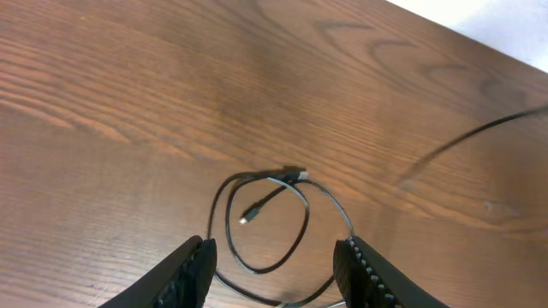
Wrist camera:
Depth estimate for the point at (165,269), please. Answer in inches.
2.7 inches
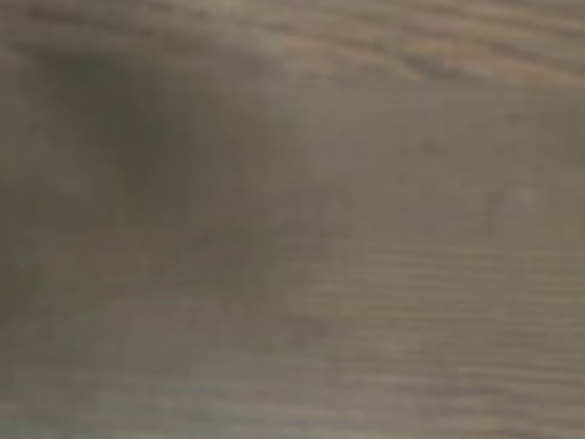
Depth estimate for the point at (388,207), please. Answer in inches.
15.7 inches
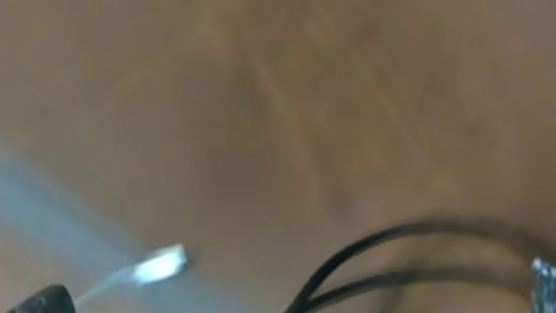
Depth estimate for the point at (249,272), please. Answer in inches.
10.9 inches
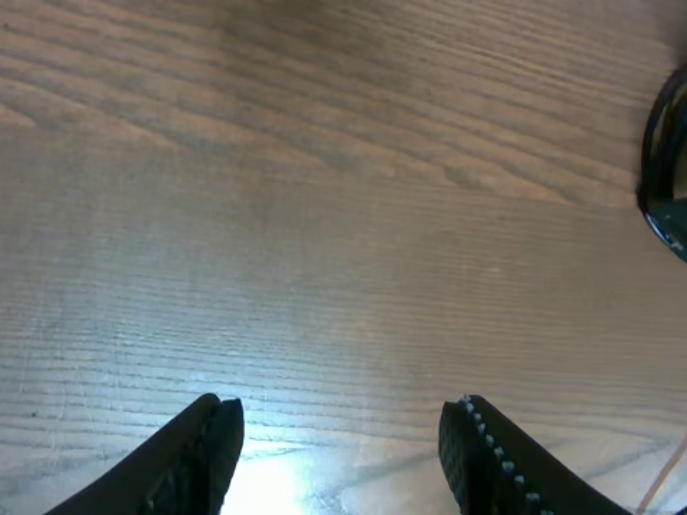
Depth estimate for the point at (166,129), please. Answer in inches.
10.4 inches
